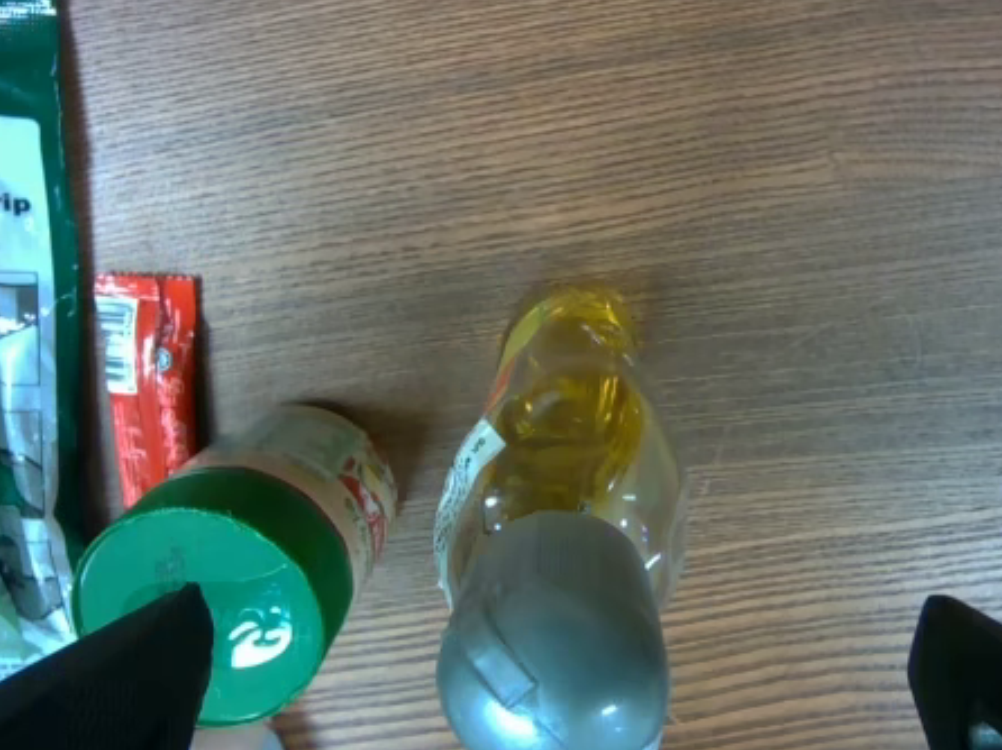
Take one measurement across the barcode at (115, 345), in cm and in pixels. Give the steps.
Actual span ~ 3.2 cm
Edge pixels: (115, 297), (115, 391)
Apparent span = 391 - 297 = 94 px
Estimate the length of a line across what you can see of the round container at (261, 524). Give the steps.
Actual span ~ 5.9 cm
Edge pixels: (158, 485), (341, 623)
Apparent span = sqrt((341 - 158)**2 + (623 - 485)**2) = 229 px
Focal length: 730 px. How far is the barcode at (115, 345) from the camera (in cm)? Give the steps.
Distance = focal length * actual span / apparent span = 730 * 3.2 / 94 = 24.9 cm
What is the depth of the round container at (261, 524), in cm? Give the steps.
Distance = focal length * actual span / apparent span = 730 * 5.9 / 229 = 18.8 cm
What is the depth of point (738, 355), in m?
0.249
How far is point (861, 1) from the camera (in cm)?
22.0
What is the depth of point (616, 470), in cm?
12.7
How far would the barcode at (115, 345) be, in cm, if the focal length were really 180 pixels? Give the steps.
Distance = focal length * actual span / apparent span = 180 * 3.2 / 94 = 6.1 cm
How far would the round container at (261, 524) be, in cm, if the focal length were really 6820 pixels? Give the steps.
Distance = focal length * actual span / apparent span = 6820 * 5.9 / 229 = 175.7 cm
